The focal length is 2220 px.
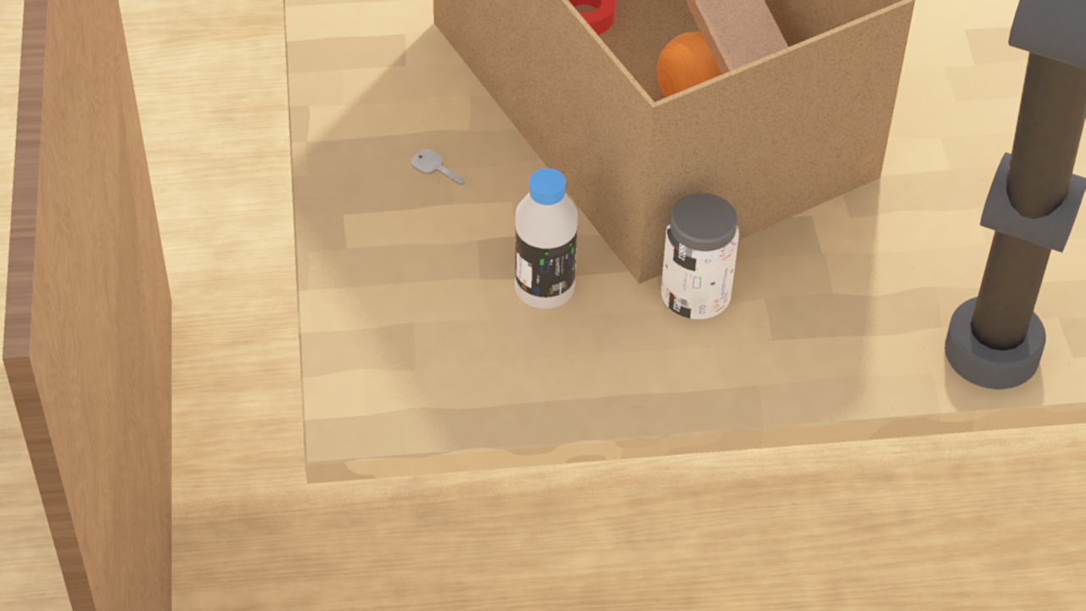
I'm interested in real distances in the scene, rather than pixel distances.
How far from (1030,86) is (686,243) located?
0.383 metres

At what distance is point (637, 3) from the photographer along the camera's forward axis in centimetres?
217.0

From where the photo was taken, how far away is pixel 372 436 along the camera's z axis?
1.837 m

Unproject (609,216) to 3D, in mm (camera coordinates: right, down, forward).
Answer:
(58, -78, 1946)

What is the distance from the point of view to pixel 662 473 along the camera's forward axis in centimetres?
275.2

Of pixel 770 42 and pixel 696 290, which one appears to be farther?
pixel 770 42

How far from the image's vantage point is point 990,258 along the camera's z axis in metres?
1.801

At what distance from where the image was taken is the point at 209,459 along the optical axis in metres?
2.755

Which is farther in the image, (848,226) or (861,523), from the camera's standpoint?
(861,523)

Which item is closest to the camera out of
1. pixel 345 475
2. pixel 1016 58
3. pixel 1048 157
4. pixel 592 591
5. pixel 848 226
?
pixel 1048 157

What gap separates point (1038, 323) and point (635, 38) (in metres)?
0.501

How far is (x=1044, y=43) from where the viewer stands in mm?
1467

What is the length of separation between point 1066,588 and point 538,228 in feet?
3.601

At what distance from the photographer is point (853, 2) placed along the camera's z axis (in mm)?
1944

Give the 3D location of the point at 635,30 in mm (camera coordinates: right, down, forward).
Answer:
(89, -266, 2146)

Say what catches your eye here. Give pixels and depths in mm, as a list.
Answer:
- jar (700, 256): 1853 mm

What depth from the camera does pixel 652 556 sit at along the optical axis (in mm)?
2675

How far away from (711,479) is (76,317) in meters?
1.033
